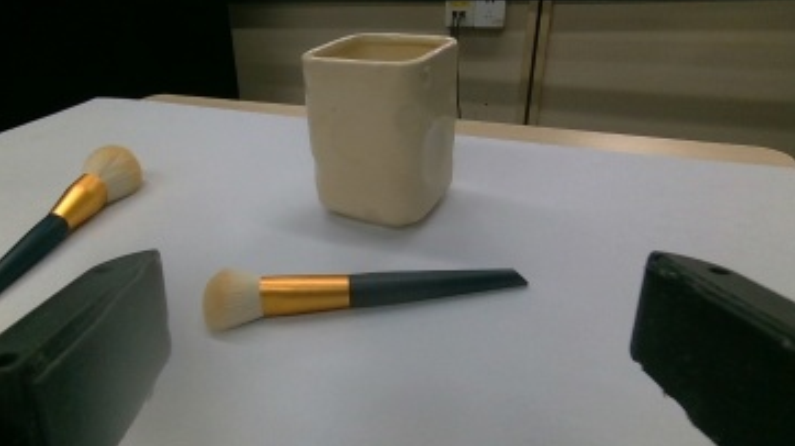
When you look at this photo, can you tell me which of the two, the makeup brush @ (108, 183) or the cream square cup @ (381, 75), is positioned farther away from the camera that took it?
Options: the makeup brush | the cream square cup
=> the makeup brush
